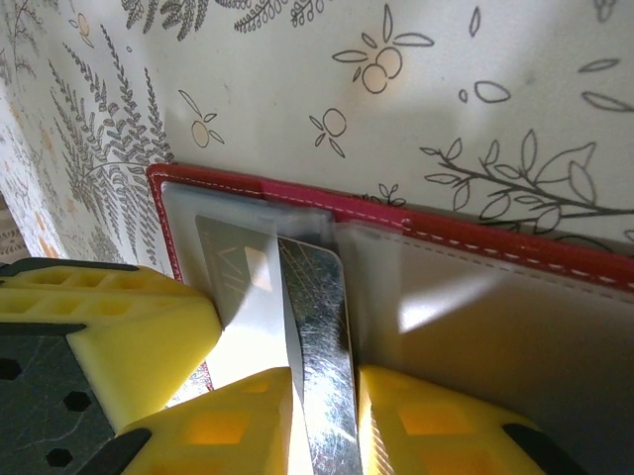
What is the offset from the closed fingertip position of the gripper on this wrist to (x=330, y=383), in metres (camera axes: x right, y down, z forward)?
(0.001, 0.001, 0.004)

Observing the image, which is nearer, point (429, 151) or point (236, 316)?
point (429, 151)

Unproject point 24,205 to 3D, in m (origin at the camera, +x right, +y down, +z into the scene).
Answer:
(-0.307, -0.033, 0.397)

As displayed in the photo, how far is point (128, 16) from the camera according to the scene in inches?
4.53

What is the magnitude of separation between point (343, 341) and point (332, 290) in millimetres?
13

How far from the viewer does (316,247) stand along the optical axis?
82mm

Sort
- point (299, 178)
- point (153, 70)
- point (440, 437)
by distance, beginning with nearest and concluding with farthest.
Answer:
point (440, 437)
point (299, 178)
point (153, 70)

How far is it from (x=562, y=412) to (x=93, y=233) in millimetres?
256

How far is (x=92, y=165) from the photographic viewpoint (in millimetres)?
192

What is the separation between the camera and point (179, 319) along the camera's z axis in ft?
0.37

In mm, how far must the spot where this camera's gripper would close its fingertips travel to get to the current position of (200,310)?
49

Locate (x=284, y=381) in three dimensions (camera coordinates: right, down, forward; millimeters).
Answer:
(-7, 30, 81)

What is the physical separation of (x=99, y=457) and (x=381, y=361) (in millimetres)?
57

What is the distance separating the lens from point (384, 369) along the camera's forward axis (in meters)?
0.09

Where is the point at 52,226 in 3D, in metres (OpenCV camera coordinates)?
(-0.232, -0.010, 0.331)

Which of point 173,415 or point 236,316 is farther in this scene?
point 236,316

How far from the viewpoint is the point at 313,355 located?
97 millimetres

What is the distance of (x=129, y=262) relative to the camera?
0.21 metres

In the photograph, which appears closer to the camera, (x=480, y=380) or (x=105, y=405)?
(x=480, y=380)

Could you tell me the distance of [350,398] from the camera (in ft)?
0.31

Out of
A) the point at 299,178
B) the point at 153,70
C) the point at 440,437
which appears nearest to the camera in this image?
the point at 440,437

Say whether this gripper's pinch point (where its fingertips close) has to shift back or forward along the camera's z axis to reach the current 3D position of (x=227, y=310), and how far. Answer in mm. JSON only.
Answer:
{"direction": "forward", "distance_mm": 31}

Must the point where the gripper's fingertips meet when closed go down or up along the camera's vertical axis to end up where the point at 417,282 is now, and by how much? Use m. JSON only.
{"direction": "up", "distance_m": 0.027}

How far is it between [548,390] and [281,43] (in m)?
0.08

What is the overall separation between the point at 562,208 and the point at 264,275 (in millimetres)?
70

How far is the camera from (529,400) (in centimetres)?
6.7

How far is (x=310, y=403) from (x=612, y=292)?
0.08m
